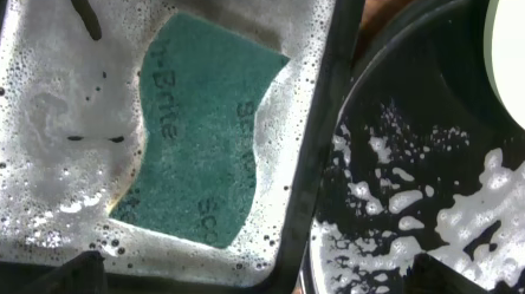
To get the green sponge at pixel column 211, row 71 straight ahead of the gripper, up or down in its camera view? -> up
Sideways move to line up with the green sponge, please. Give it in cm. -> left 2.3 cm
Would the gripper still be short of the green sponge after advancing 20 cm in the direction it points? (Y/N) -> N
